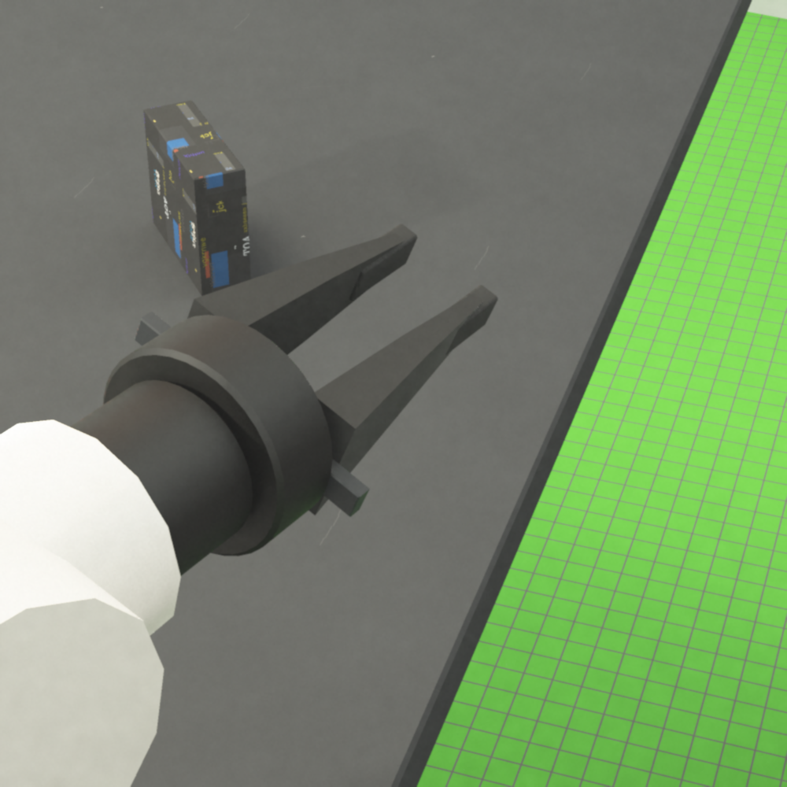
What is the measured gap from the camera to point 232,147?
1.119 m

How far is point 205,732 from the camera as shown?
28.68 inches

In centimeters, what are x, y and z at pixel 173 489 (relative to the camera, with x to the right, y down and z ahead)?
(-6.2, 2.7, 51.9)

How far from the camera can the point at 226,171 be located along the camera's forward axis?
0.947m

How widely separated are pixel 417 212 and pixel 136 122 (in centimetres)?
20.6

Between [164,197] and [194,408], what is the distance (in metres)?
0.489

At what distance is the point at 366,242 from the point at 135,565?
187mm

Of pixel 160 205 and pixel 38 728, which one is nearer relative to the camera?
pixel 38 728

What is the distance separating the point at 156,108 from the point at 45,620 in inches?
23.95

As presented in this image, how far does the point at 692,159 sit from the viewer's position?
9.514 ft

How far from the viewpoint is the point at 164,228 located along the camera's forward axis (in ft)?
3.358

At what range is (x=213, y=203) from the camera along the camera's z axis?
95.4cm

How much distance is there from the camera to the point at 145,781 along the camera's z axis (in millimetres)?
708

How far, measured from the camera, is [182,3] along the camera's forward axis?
1290 mm

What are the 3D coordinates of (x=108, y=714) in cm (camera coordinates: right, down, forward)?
(-7.3, 8.2, 46.8)

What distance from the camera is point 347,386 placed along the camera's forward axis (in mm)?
575

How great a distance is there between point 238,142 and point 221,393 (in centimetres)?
60.8

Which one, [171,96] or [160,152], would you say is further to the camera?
[171,96]

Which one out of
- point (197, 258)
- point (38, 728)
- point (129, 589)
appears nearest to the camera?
point (38, 728)

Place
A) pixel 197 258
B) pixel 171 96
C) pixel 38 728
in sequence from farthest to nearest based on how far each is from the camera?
pixel 171 96
pixel 197 258
pixel 38 728

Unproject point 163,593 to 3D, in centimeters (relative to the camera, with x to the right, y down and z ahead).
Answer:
(-6.4, 5.5, 50.7)

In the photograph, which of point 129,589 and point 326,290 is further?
point 326,290

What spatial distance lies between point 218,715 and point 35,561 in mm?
297
